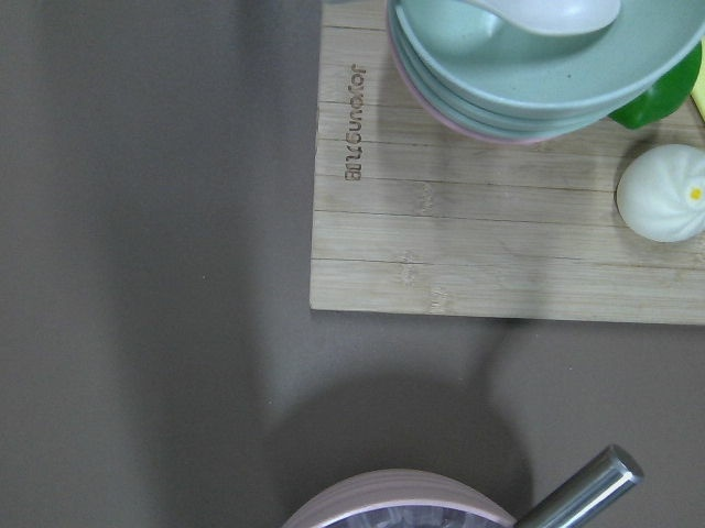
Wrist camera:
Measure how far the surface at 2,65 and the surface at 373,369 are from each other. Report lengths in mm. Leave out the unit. 310
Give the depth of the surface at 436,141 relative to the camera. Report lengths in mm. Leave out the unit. 321
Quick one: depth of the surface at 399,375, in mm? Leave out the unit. 351
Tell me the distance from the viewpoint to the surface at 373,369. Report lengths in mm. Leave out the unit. 350
